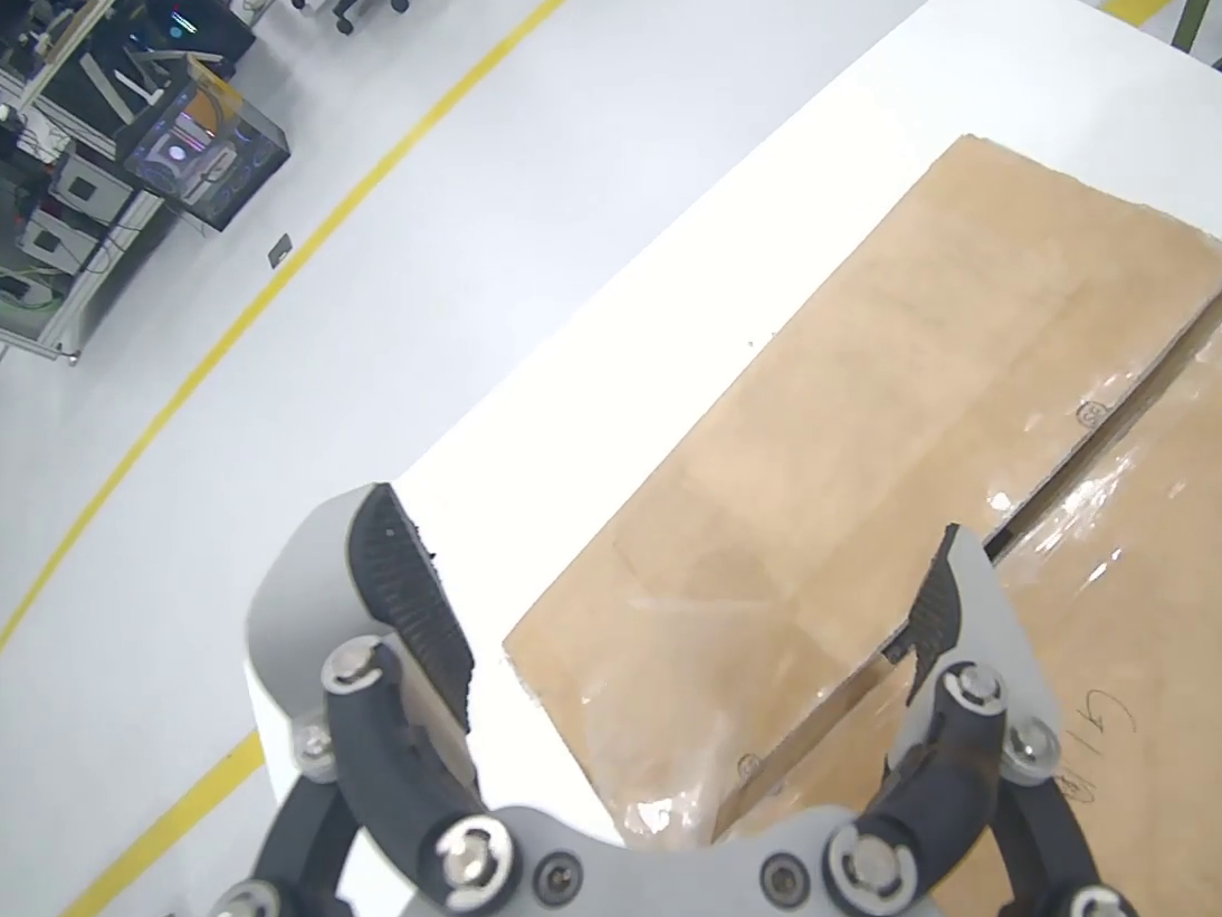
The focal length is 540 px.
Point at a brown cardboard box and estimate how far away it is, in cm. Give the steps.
Position in the image: (1011, 299)
Opposite edges: (583, 765), (1106, 196)
Apparent size = sqrt((1106 - 583)**2 + (765 - 196)**2) = 773 px
True size ~ 30.1 cm
Distance = focal length * true size / apparent size = 540 * 30.1 / 773 = 21.0 cm
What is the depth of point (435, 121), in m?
1.750
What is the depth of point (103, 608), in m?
1.823
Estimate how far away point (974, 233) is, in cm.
20.7
